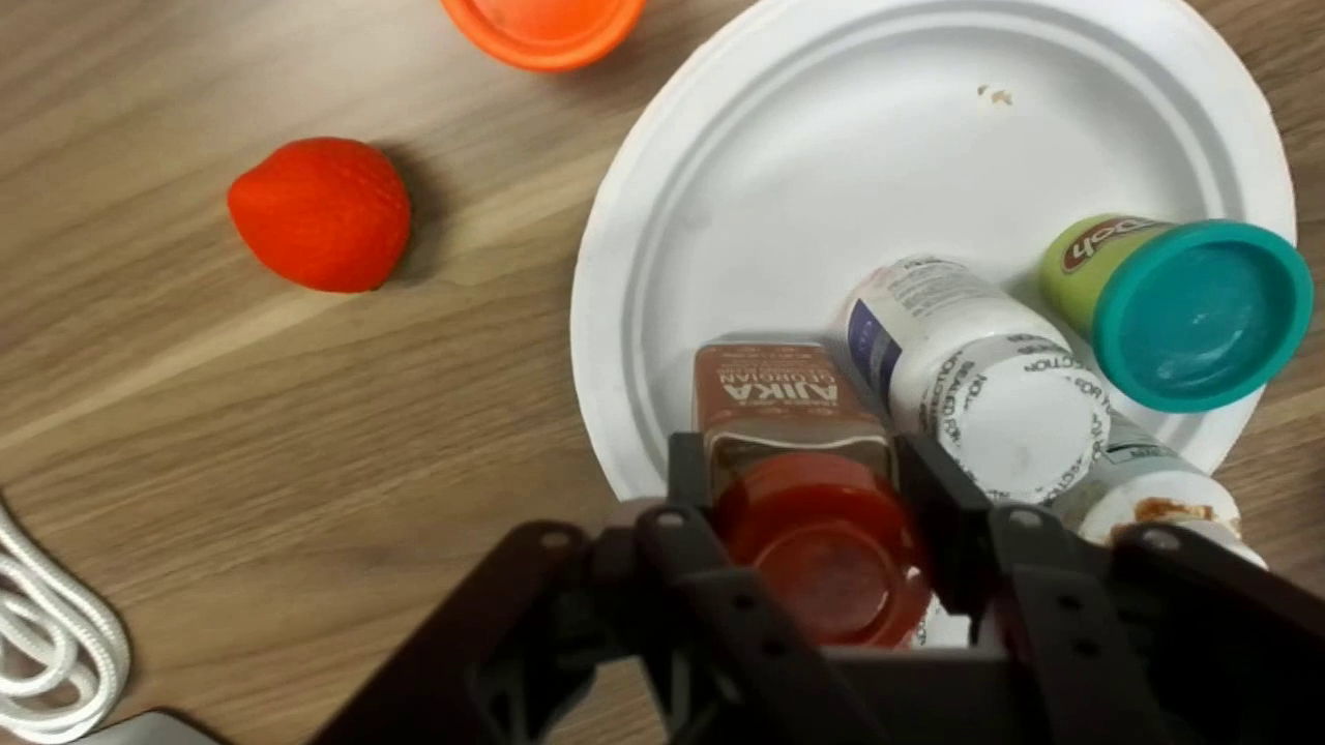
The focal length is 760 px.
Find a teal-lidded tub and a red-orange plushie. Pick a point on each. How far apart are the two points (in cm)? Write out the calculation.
Teal-lidded tub: pixel (1201, 309), depth ≈ 19.7 cm
Red-orange plushie: pixel (322, 214), depth ≈ 20.0 cm
Offset across the image ≈ 23.0 cm
Depth offset = 20.0 - 19.7 = 0.3 cm
Total distance = sqrt(offset across the image^2 + depth offset^2) = sqrt(23.0^2 + 0.3^2) = 23.0 cm
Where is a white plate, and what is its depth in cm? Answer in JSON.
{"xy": [827, 185], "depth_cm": 23.5}
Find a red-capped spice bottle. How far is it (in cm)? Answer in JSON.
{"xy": [776, 387], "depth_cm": 19.0}
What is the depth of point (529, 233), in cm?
24.3
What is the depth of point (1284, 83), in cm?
22.5
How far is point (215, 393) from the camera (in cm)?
26.5
